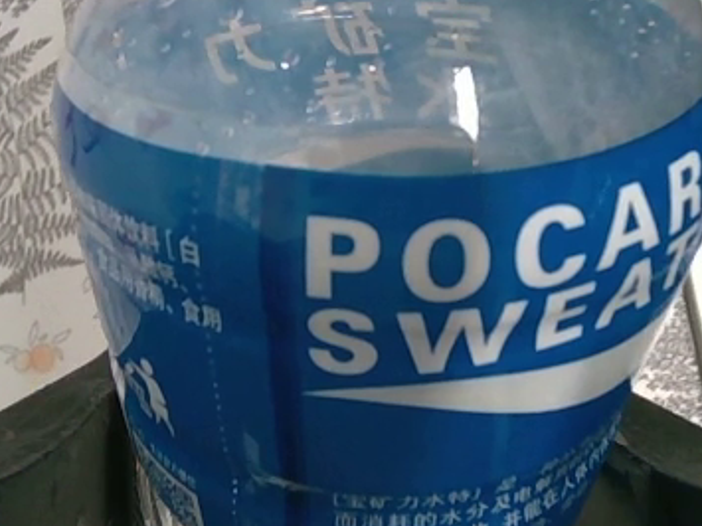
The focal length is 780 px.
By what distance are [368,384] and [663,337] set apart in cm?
30.0

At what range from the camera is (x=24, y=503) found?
7.0cm

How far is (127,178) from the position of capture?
0.06m

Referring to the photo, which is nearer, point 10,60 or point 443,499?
point 443,499

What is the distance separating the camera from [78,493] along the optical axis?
0.268ft

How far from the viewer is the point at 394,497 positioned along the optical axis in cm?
6.2

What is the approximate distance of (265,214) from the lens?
5.1 centimetres

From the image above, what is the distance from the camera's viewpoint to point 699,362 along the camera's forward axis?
32.2 cm

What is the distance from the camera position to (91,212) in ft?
0.21

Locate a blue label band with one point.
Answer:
(386, 244)

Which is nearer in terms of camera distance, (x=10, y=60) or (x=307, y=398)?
(x=307, y=398)

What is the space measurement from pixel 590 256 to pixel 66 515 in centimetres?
5.8

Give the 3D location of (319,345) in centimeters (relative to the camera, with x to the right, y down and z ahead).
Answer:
(-0.2, 0.6, 5.4)

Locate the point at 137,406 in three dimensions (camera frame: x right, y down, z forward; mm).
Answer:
(-20, 13, 73)

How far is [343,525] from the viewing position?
0.07 meters

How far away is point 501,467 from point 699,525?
0.02 meters

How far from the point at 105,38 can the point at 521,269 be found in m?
0.04
